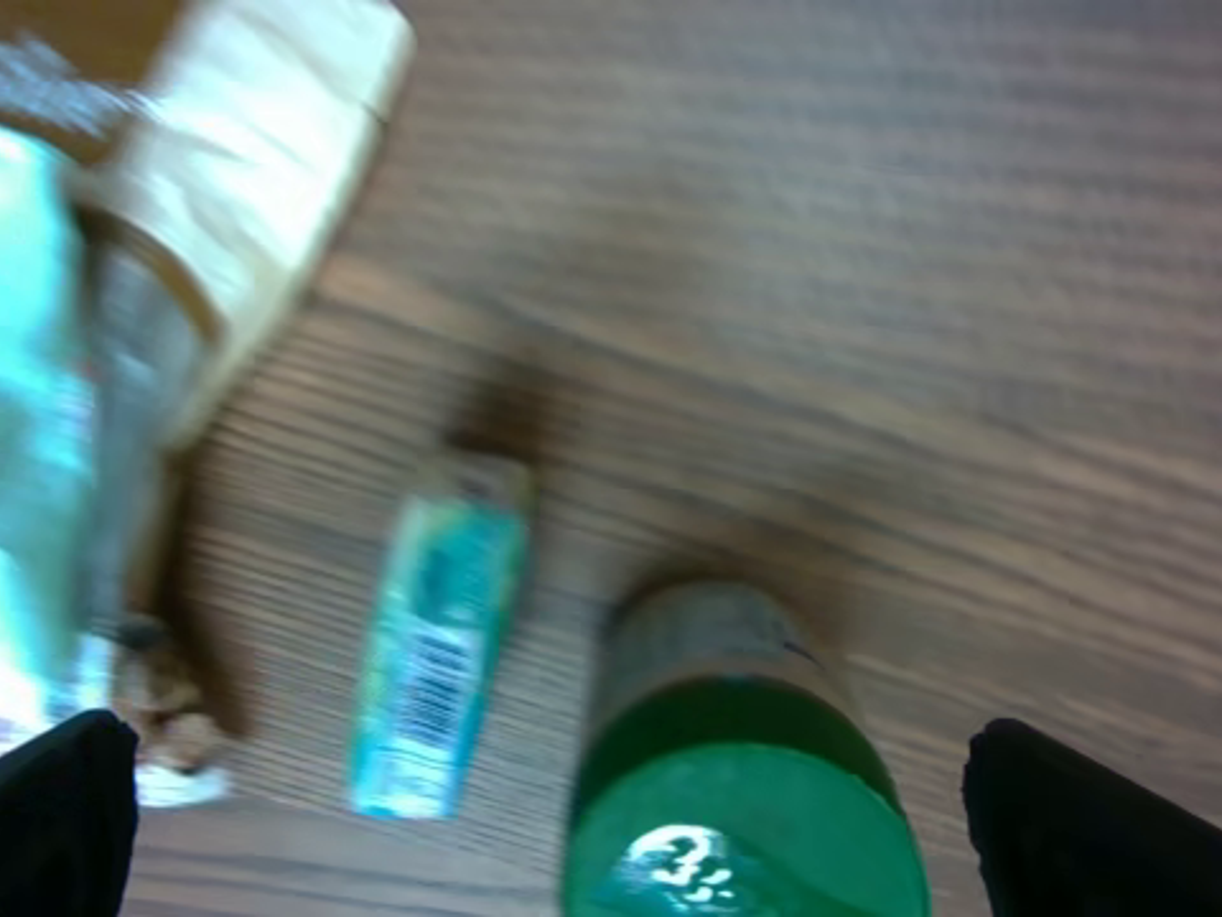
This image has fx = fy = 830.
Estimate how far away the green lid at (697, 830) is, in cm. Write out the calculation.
True size ≈ 5.7 cm
Edge pixels: (574, 830), (907, 830)
Size in the image = 907 - 574 = 333 px
Distance = focal length · true size / size in the image = 830 · 5.7 / 333 = 14.2 cm
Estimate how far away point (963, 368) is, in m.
0.20
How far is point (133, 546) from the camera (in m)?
0.20
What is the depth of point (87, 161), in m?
0.18
